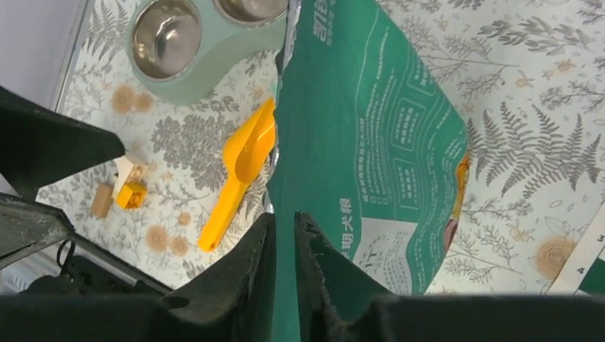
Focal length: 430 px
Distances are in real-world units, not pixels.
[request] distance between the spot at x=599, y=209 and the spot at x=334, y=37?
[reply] 37.1 centimetres
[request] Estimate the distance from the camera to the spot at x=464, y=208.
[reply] 48.2 centimetres
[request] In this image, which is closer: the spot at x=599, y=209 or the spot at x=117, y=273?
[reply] the spot at x=599, y=209
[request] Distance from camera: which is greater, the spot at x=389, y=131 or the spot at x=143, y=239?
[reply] the spot at x=143, y=239
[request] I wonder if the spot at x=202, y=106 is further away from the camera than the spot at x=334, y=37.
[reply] yes
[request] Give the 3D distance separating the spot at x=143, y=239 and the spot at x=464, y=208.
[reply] 44.4 centimetres
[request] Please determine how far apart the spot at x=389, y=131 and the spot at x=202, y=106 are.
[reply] 39.1 centimetres
